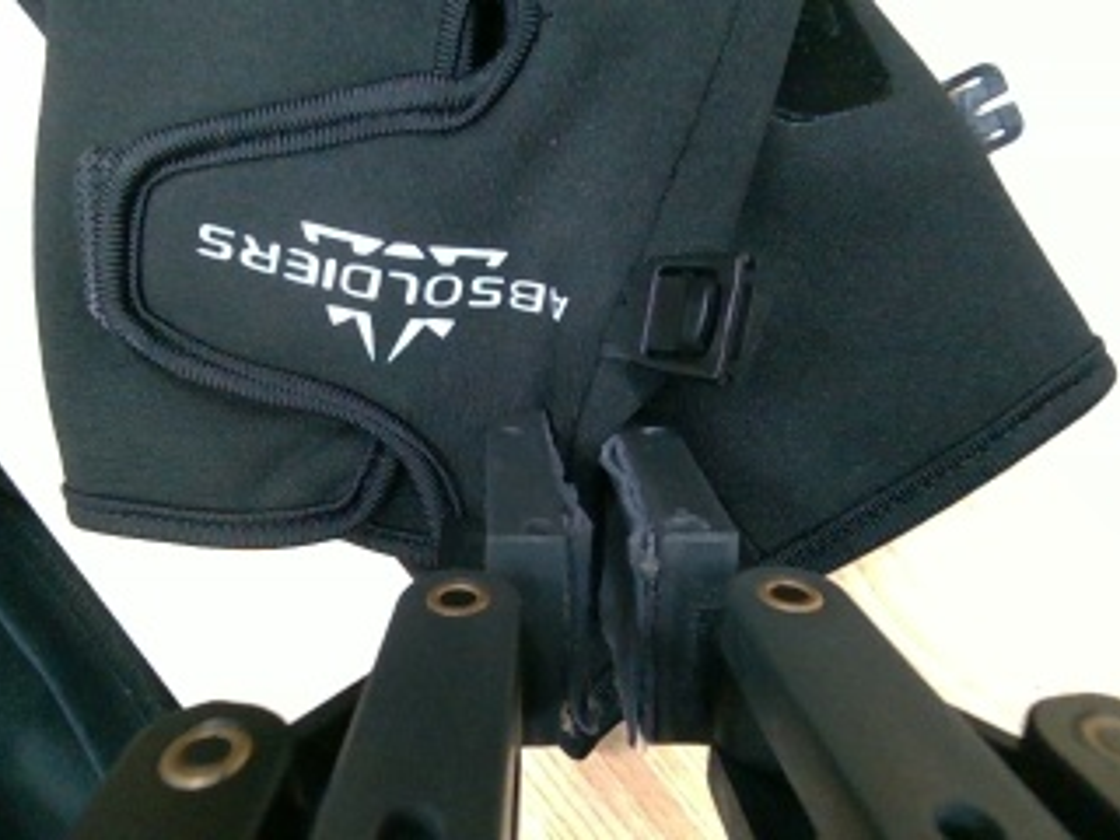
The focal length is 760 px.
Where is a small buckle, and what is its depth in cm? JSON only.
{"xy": [698, 285], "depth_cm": 7.9}
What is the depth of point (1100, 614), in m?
0.104
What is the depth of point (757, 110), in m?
0.079
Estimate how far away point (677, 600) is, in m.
0.072
